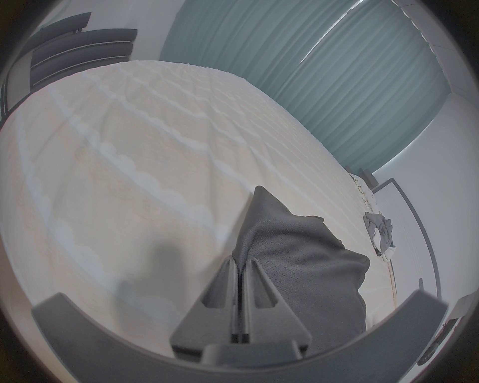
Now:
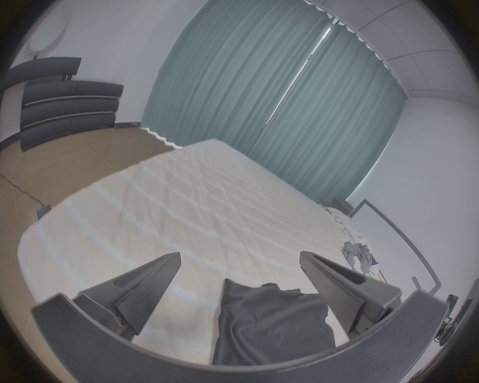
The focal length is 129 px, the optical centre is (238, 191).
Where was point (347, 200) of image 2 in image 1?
[374, 174]
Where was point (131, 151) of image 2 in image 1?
hidden
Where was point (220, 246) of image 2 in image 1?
[208, 129]
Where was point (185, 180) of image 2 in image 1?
[186, 79]
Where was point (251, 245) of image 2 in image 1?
[257, 149]
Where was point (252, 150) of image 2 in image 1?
[277, 95]
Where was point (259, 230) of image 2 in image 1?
[272, 143]
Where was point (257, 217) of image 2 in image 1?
[272, 134]
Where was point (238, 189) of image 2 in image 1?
[252, 106]
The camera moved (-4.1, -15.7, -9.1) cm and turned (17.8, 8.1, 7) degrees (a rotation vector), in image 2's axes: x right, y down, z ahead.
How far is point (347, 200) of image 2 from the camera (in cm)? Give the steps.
Match in image 1: (374, 174)
Lens distortion: too large to triangulate
Estimated depth ~ 166.2 cm
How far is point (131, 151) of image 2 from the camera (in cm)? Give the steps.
Match in image 1: hidden, so can't triangulate
Estimated depth ~ 104.2 cm
